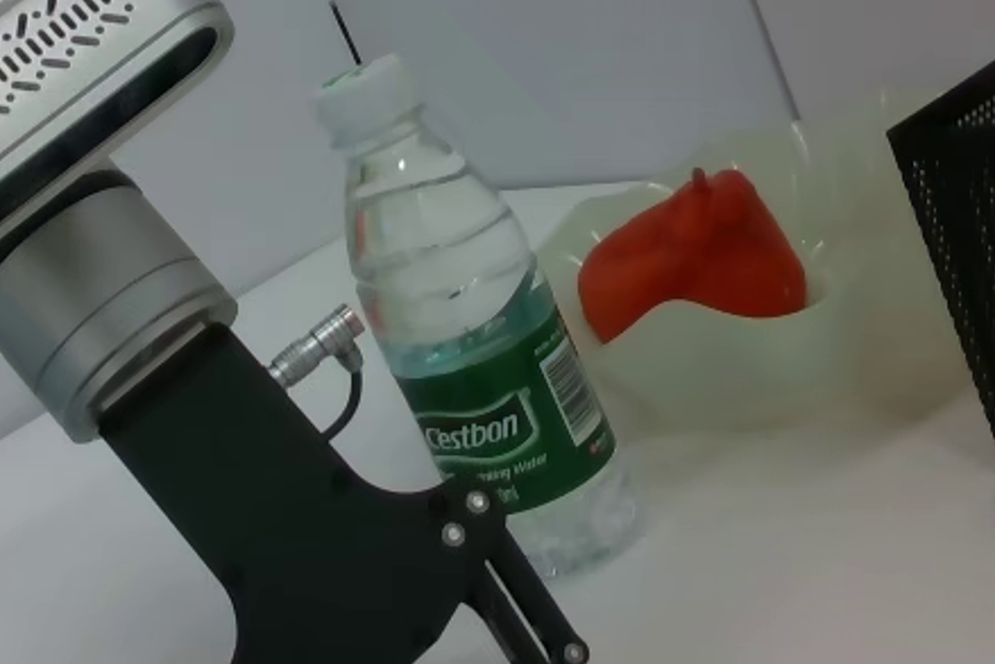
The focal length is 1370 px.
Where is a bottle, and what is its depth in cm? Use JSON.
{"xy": [474, 361], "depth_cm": 43.7}
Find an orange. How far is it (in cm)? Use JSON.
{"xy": [692, 268], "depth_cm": 53.8}
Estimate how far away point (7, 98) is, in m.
0.298
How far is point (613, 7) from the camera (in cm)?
80.3
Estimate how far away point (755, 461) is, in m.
0.475
